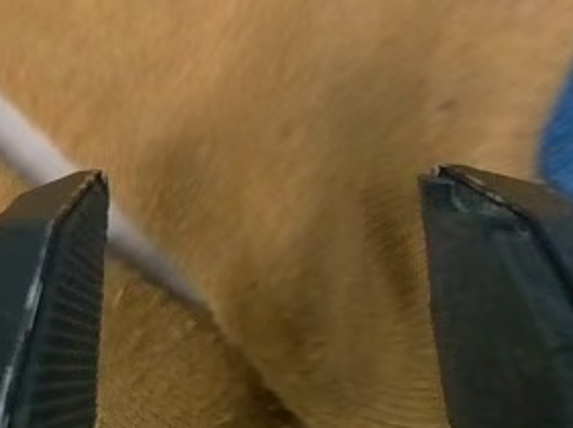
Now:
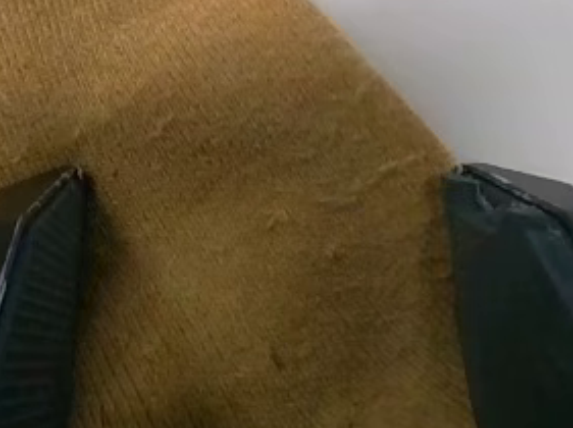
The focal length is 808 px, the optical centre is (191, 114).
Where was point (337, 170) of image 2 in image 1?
[117, 383]
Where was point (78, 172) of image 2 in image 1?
on the gripper
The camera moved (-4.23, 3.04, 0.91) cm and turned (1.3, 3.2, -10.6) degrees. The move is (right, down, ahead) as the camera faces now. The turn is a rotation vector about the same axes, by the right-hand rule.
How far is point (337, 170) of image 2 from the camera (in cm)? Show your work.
Same point in image 1: (117, 383)
Lens distortion: small
With the camera's turn undone = (117, 383) rotated by (-1.3, -3.2, 10.6) degrees = (20, 383)
Shift in x = 20 - 337 = -317 px
Pixels from centre = 20 - 191 = -171 px
Depth = (focal length * move right - pixels from centre * move ahead) / shift = (808 * (-4.23) - (-171) * 0.91) / (-317) = (-3417.84 - (-155.61)) / (-317) = -3262.23 / (-317) = 10.3 cm
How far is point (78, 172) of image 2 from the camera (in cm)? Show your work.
Same point in image 1: it moves with the camera, so can't triangulate
Estimated depth: about 9.8 cm
